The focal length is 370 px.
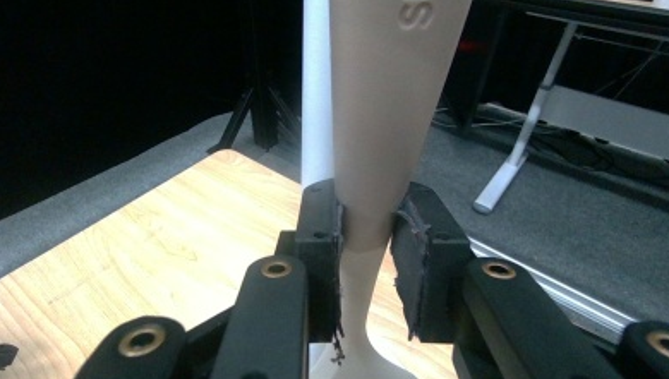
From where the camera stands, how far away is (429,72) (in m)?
0.066

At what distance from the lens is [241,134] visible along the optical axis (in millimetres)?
1727

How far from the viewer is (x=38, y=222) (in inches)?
49.90

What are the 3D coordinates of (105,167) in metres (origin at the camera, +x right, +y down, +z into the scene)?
(-0.785, -0.076, 1.260)

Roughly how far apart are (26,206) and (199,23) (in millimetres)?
811

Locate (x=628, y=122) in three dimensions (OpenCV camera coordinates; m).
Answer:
(1.033, -0.235, 1.319)

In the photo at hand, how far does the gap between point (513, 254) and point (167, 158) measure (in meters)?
1.385

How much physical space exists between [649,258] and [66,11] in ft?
6.407

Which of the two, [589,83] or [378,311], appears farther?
[589,83]

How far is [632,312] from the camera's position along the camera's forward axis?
1.110 metres

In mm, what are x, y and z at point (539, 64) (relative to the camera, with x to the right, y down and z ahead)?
(920, -563, 1688)

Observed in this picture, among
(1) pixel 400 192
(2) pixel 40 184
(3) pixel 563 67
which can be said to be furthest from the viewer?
(3) pixel 563 67

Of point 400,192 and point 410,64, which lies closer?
point 410,64

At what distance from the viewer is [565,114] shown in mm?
1416

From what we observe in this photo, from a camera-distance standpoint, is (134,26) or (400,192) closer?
(400,192)

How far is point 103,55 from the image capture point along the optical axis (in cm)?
110.8

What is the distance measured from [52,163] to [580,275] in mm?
1706

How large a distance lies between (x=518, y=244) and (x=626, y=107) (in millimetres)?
603

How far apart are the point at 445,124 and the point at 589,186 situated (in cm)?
68.8

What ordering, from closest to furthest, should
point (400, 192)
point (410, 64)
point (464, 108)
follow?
point (410, 64)
point (400, 192)
point (464, 108)

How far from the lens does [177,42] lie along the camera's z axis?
4.151ft

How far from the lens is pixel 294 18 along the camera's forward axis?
1430 millimetres

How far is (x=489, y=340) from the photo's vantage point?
61mm
